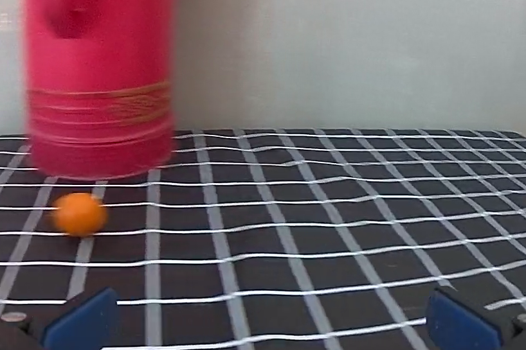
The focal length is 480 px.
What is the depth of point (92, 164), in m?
0.386
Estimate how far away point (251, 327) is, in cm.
24.5
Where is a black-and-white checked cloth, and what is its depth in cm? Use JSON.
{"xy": [272, 267], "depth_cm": 29.8}
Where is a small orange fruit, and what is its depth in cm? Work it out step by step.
Location: (79, 215)
Edges: (79, 192), (79, 237)
Size in the image = 237 - 192 = 45 px
Actual size ~ 3.0 cm
Depth = focal length * actual size / size in the image = 480 * 3.0 / 45 = 32.0 cm
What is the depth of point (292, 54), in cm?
54.0
